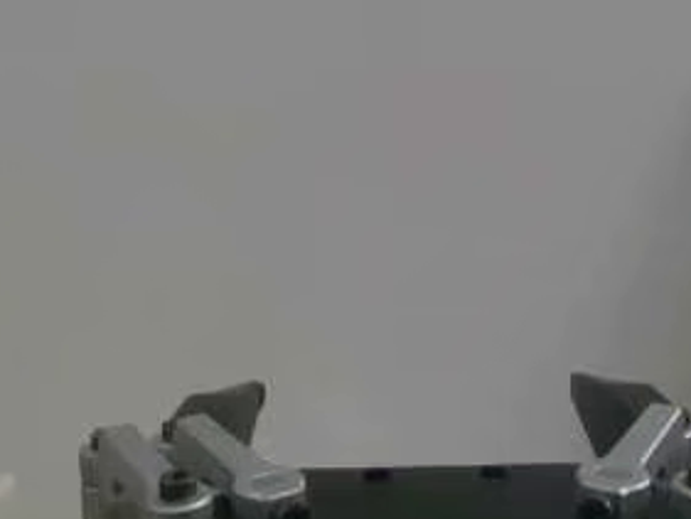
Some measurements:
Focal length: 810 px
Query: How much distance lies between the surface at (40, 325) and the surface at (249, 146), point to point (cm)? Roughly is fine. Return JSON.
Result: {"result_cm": 20}
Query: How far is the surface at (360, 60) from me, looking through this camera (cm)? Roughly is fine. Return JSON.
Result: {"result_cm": 64}
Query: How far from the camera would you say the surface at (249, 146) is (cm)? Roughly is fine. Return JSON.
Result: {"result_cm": 63}
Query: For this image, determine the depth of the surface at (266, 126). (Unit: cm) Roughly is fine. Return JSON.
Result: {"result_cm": 63}
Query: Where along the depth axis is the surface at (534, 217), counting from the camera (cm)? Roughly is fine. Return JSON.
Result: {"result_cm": 66}
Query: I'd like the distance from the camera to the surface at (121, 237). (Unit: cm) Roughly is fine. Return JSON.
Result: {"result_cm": 62}
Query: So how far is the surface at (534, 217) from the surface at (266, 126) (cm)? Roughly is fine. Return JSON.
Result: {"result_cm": 23}
